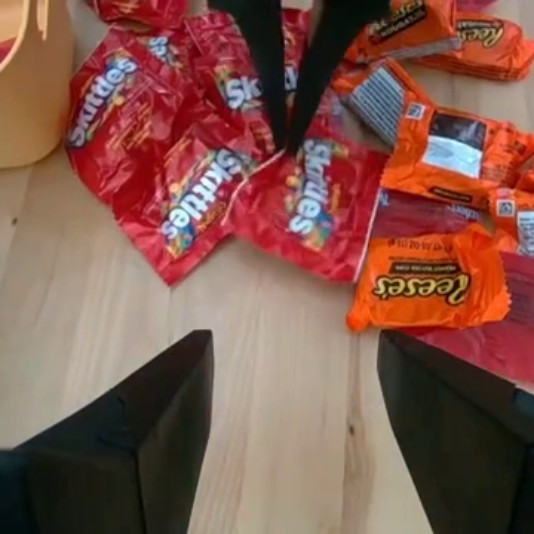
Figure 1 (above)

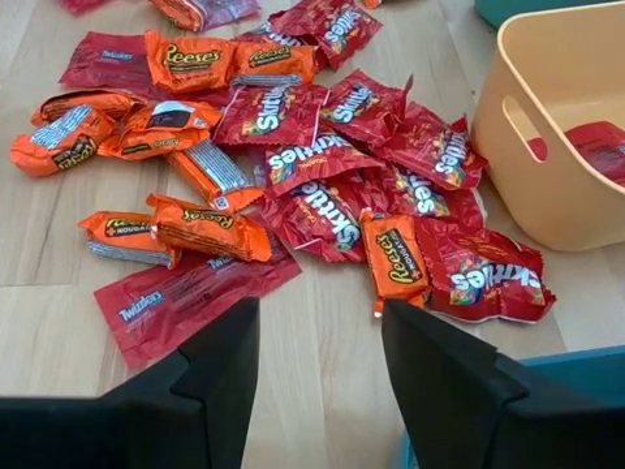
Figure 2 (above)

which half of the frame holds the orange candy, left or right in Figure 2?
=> left
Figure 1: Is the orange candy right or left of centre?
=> right
